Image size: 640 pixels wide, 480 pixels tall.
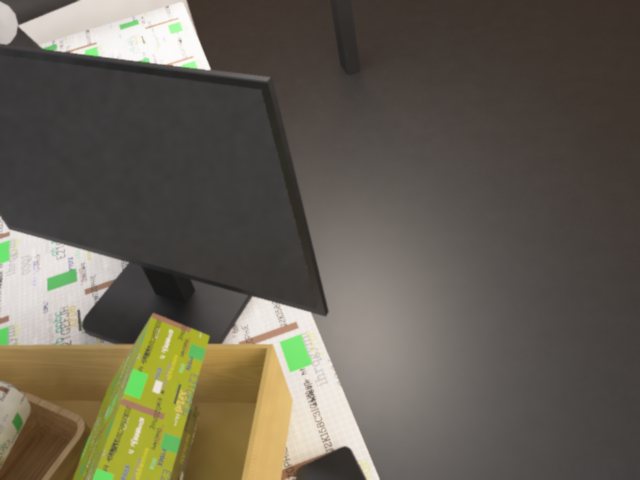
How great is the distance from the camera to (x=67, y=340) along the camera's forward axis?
3.252 feet

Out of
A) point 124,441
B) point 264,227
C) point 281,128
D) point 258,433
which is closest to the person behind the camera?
point 124,441

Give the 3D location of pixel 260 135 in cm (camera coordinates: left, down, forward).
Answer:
(5.6, -9.8, 65.4)

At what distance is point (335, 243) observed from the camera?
196.1 cm

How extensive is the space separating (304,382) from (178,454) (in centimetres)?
18.3

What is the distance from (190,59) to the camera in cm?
150.0

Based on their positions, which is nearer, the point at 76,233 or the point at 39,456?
the point at 39,456

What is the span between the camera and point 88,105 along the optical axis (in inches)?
29.06

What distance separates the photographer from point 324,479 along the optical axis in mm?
774

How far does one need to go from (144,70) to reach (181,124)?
0.063m

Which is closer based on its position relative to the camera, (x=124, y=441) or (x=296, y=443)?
(x=124, y=441)

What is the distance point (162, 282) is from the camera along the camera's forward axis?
97.6 cm

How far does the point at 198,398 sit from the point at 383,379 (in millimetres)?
820

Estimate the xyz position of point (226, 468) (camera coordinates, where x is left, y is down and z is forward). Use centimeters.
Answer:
(10.9, 26.6, 80.9)

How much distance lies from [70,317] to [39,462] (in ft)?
0.768

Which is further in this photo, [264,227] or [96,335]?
[96,335]

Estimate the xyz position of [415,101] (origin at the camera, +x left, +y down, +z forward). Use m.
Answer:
(-0.327, -0.474, 2.375)

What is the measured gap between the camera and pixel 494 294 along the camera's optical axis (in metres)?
1.746

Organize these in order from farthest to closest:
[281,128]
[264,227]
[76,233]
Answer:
[76,233]
[264,227]
[281,128]

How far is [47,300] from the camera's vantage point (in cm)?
105.4

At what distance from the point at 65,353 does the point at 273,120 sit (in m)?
0.409

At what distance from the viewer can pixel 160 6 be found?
1698 mm

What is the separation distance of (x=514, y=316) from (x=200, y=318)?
3.176 feet
